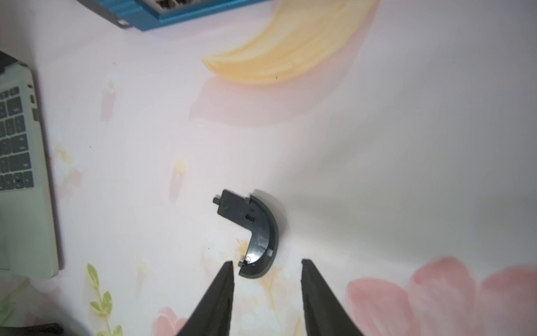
the curved black mouse cover at 253,230 left-right relation to gripper: Left
the curved black mouse cover at 253,230 depth along approach from the gripper tips: 0.04 m
